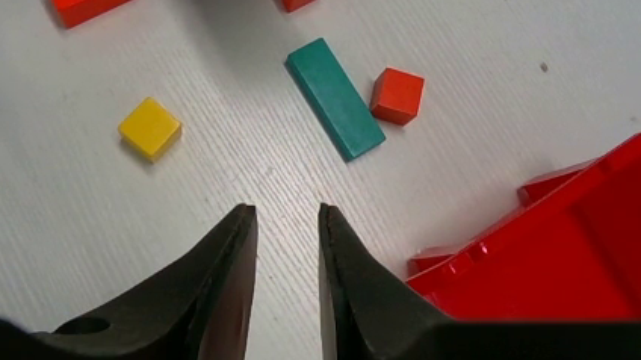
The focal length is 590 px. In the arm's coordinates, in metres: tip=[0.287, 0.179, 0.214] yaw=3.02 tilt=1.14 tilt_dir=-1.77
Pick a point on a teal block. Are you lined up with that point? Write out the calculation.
Teal block: pixel (313, 65)
Spot straight below the gripper: (236, 267)
Gap right in the image ≈ 0.041 m
Gap up in the image ≈ 0.121 m
Image right, in the arm's axes = (cos(yaw), sin(yaw)) = (cos(3.02), sin(3.02)) = (-0.993, 0.121)
Image up, in the arm's axes = (-sin(yaw), cos(yaw)) = (-0.121, -0.993)
Move = gap right × image right + gap up × image up = 0.041 × (-0.993, 0.121) + 0.121 × (-0.121, -0.993) = (-0.055, -0.115) m
Goal = tip + move = (0.287, 0.179) + (-0.055, -0.115) = (0.232, 0.064) m
Length of the move = √((-0.055)² + (-0.115)²) = 0.127 m
Lined up (within 0.02 m)? 0.127 ≥ 0.02, so no
